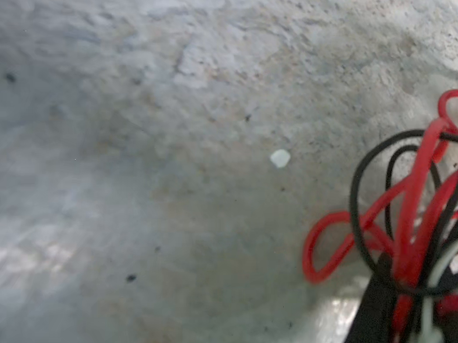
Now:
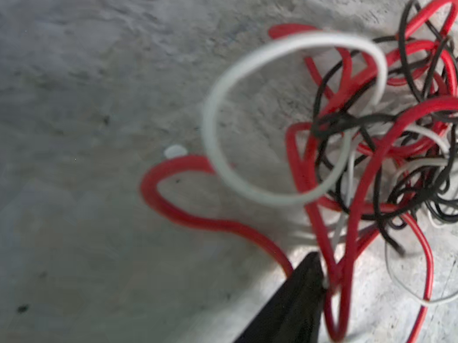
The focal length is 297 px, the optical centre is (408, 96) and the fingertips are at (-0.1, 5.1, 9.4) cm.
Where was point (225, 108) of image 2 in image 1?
[337, 130]
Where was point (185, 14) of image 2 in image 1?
[329, 41]
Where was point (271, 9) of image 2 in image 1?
[393, 51]
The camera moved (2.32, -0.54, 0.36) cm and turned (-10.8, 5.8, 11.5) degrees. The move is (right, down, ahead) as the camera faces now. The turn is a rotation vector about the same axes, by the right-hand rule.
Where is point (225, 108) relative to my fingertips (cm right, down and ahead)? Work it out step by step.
Same point in image 1: (337, 130)
Lens distortion: small
With the camera's turn undone = (337, 130) rotated by (10.8, -5.8, -11.5) degrees = (308, 91)
Disparity in x = 308 - 225 = 83 px
Pixels from centre = 308 - 408 = -100 px
Depth = (focal length · move right - pixels from centre · move ahead) / disparity = (297 · 2.32 - (-100) · 0.36) / 83 = (689.04 - (-36)) / 83 = 725.04 / 83 = 8.7 cm
Right of the camera = (x - centre x) · depth / focal length = (225 - 408) · 8.7 / 297 = -5.4 cm
Down from the camera = (y - centre y) · depth / focal length = (108 - 96) · 8.7 / 297 = 0.4 cm
From the fingertips = (right, down, depth) - fingertips = (-5.4, 0.4, 8.7) - (-0.1, 5.1, 9.4) = (-5.3, -4.7, -0.7) cm
Between the fingers? no
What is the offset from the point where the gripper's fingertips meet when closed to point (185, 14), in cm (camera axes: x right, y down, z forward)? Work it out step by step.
Same point in image 1: (329, 41)
Lens distortion: small
With the camera's turn undone = (329, 41) rotated by (10.8, -5.8, -11.5) degrees = (275, -1)
Disparity in x = 275 - 185 = 90 px
Pixels from centre = 275 - 408 = -133 px
Depth = (focal length · move right - pixels from centre · move ahead) / disparity = (297 · 2.32 - (-133) · 0.36) / 90 = (689.04 - (-47.88)) / 90 = 736.92 / 90 = 8.2 cm
Right of the camera ≈ -6.1 cm
Down from the camera ≈ -2.1 cm
From the fingertips = (right, down, depth) - fingertips = (-6.1, -2.1, 8.2) - (-0.1, 5.1, 9.4) = (-6.0, -7.2, -1.2) cm
Between the fingers? no
